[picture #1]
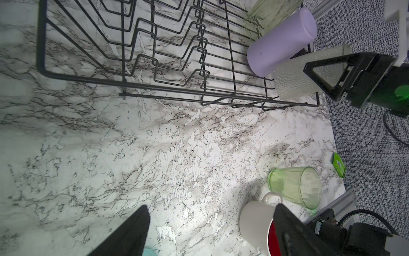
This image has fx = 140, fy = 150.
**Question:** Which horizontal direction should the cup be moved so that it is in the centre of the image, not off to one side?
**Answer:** Left.

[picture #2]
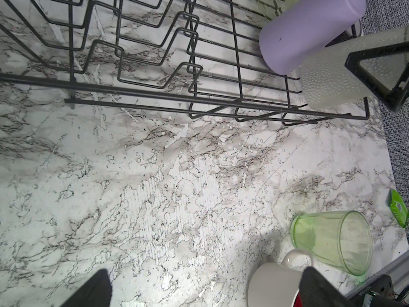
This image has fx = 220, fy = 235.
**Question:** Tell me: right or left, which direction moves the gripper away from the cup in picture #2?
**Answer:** Left.

